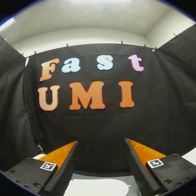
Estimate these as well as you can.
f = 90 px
Query: How far away from the viewer does point <177, 67> sit? Round it. Answer in a sentence.
Result: Point <177, 67> is at a depth of 35 in.
Query: How far away from the viewer does point <124, 100> sit? Round it. Answer in a sentence.
Result: Point <124, 100> is at a depth of 40 in.
Query: How far away from the viewer does point <46, 109> sit? Round it. Answer in a sentence.
Result: Point <46, 109> is at a depth of 40 in.
Query: How far away from the viewer does point <126, 71> sit? Round it. Answer in a sentence.
Result: Point <126, 71> is at a depth of 44 in.
